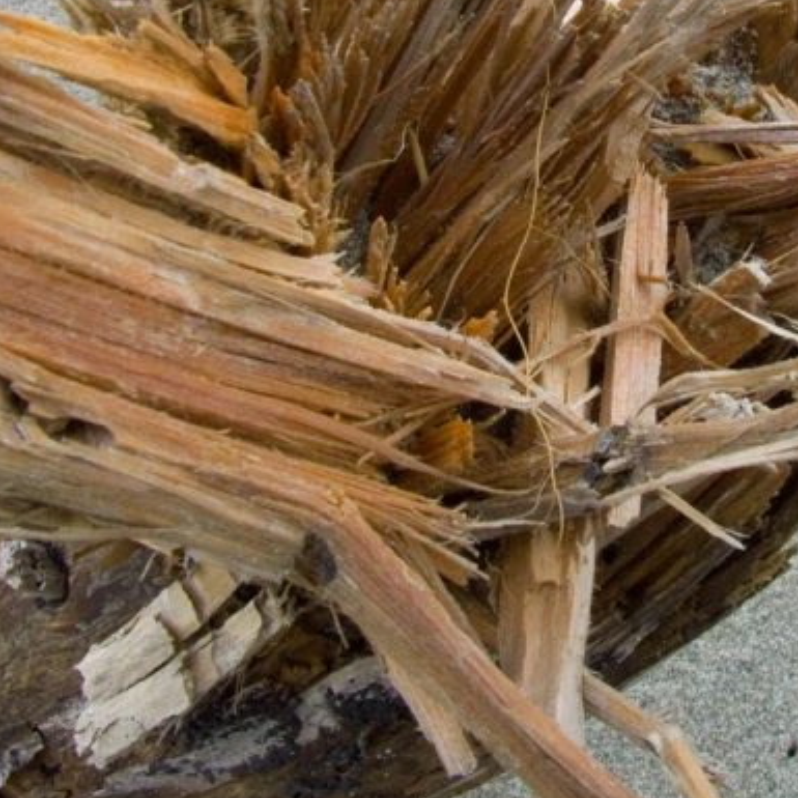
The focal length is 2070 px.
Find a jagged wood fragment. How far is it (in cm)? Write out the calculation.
Position in the image: (552, 550)
Endpoints: (564, 272), (568, 736)
Span in pixels = sqrt((568 - 564)^2 + (736 - 272)^2) = 464 px
Physical span ≈ 20.0 cm
Distance = focal length * physical span / span in pixels = 2070 * 20.0 / 464 = 89.2 cm
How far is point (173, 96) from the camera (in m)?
0.850
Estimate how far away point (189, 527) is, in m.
0.806
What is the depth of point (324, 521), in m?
0.815
